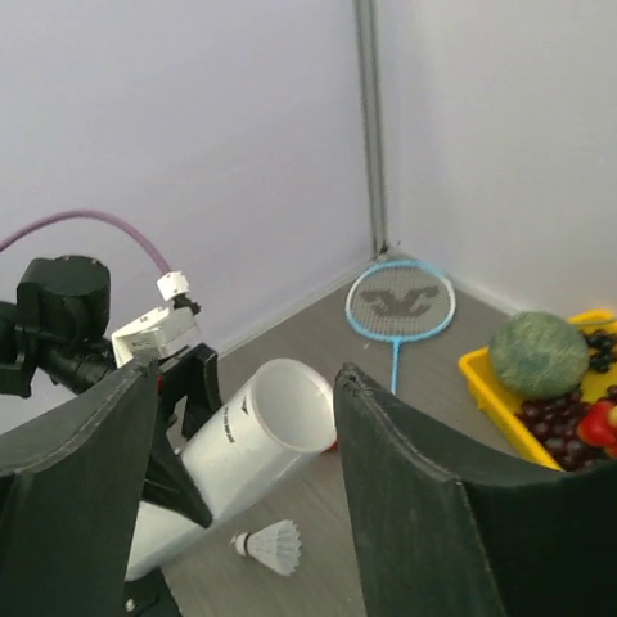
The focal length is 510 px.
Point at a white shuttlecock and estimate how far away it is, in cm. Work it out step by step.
Location: (274, 545)
Edges: (262, 529), (276, 572)
Span in the image = sqrt((276 - 262)**2 + (572 - 529)**2) = 45 px
Actual span ~ 5.7 cm
Distance from the camera = focal length * actual span / span in the image = 510 * 5.7 / 45 = 64.6 cm
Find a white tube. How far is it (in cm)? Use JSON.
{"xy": [274, 424], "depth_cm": 32.3}
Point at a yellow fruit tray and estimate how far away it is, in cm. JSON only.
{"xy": [498, 401], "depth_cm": 67.8}
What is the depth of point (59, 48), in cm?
66.1
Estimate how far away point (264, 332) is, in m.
0.98
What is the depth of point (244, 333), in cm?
98.9
